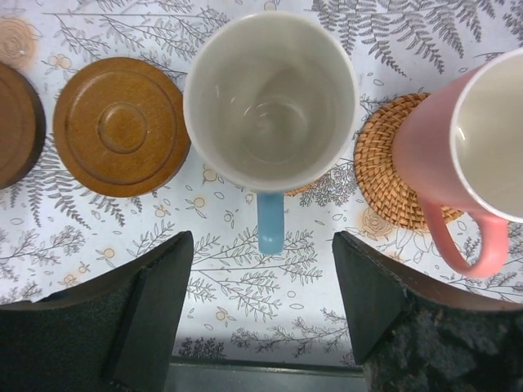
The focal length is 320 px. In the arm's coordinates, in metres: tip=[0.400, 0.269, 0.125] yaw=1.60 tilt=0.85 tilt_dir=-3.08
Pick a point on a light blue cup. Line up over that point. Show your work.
Light blue cup: pixel (270, 98)
Where the gripper would land: (263, 236)
Gap right in the picture ~ 0.002 m
Gap up in the picture ~ 0.093 m
Picture right, in the arm's axes = (cos(yaw), sin(yaw)) = (cos(1.60), sin(1.60)) = (-0.029, 1.000)
Picture up, in the arm's axes = (-sin(yaw), cos(yaw)) = (-1.000, -0.029)
Move = gap right * picture right + gap up * picture up = 0.002 * (-0.029, 1.000) + 0.093 * (-1.000, -0.029) = (-0.093, -0.001) m
Target = tip + move = (0.400, 0.269) + (-0.093, -0.001) = (0.307, 0.268) m
Length of the move = sqrt((-0.093)**2 + (-0.001)**2) = 0.093 m
Already lined up (within 0.02 m)? 0.093 >= 0.02, so no
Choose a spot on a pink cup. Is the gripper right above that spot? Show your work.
Pink cup: pixel (474, 147)
Where the gripper would land: (263, 236)
Gap right in the picture ~ 0.153 m
Gap up in the picture ~ 0.055 m
Picture right, in the arm's axes = (cos(yaw), sin(yaw)) = (cos(1.60), sin(1.60)) = (-0.029, 1.000)
Picture up, in the arm's axes = (-sin(yaw), cos(yaw)) = (-1.000, -0.029)
Move = gap right * picture right + gap up * picture up = 0.153 * (-0.029, 1.000) + 0.055 * (-1.000, -0.029) = (-0.059, 0.151) m
Target = tip + move = (0.400, 0.269) + (-0.059, 0.151) = (0.341, 0.420) m
Length of the move = sqrt((-0.059)**2 + 0.151**2) = 0.162 m
Lined up (within 0.02 m)? 0.162 >= 0.02, so no
